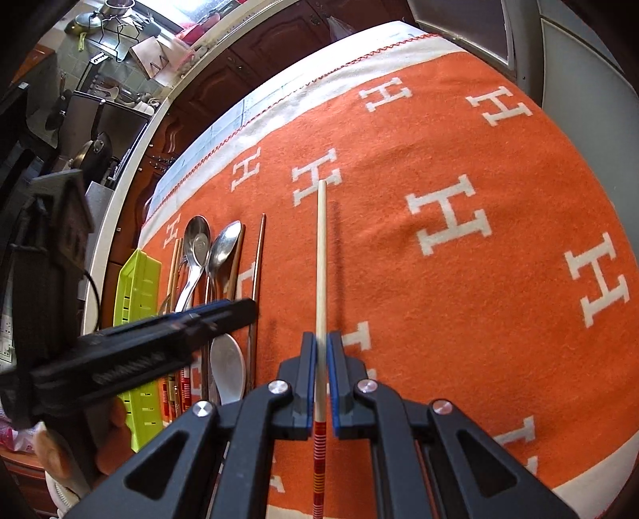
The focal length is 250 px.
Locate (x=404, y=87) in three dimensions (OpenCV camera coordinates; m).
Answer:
(0.080, -0.180, 0.172)

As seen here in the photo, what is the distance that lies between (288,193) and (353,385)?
0.173 metres

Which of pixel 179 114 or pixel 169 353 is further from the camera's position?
pixel 179 114

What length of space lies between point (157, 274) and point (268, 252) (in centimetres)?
23.8

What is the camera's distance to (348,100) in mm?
203

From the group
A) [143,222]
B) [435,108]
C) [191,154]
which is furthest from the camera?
[143,222]

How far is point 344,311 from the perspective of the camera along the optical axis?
0.151 metres

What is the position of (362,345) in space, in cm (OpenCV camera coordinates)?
(2.5, 4.2, 13.9)

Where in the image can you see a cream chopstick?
(321, 255)

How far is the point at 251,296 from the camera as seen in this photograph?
0.633 feet

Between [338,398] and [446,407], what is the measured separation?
37mm

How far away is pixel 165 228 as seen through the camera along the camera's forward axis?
0.354m

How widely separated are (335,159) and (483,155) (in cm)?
11.9

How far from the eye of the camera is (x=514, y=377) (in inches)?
3.47

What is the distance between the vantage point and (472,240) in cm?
11.9

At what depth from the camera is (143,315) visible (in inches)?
10.80

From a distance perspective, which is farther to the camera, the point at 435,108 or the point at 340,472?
the point at 435,108

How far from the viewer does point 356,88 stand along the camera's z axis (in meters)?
0.204
